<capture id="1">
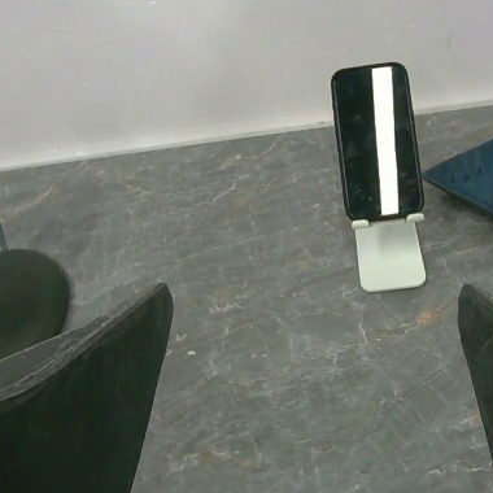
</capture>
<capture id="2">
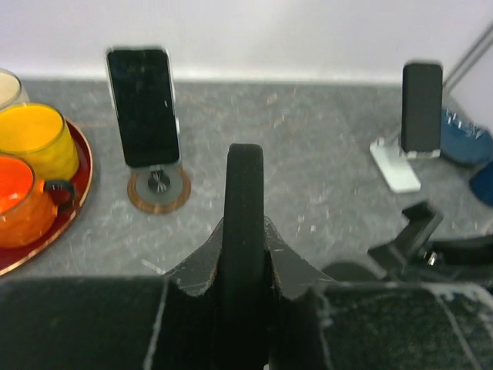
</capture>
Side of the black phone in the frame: left.
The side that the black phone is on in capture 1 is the right.
